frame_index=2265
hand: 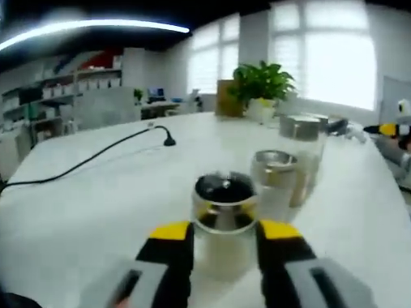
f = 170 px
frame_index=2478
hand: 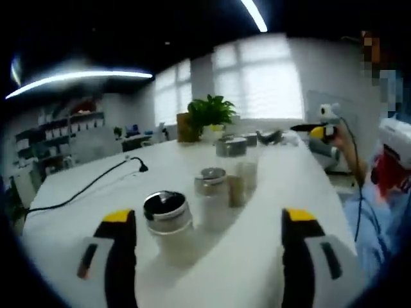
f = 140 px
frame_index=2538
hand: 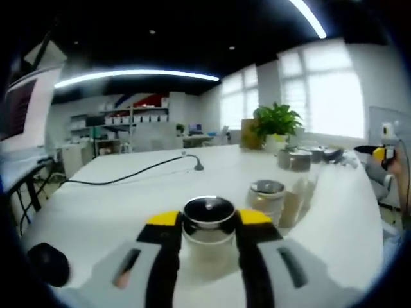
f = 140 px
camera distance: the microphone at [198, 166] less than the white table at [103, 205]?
Nope
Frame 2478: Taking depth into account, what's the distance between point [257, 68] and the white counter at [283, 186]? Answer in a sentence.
I'd say 2.568 m.
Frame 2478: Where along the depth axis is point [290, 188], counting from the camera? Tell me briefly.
Estimated at 0.266 m.
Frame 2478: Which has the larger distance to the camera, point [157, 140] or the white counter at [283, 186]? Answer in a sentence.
Point [157, 140] is more distant.
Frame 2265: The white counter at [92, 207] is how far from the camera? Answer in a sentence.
The camera is 0.205 m from the white counter at [92, 207].
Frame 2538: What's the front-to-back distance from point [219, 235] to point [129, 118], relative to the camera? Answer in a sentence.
Point [129, 118] is 4.093 m farther back.
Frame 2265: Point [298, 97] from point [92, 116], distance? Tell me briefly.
roughly 2.570 m
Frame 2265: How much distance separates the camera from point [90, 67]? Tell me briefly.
About 3.443 m from the camera.
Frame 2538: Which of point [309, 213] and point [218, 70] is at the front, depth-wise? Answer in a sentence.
The closer one is point [309, 213].
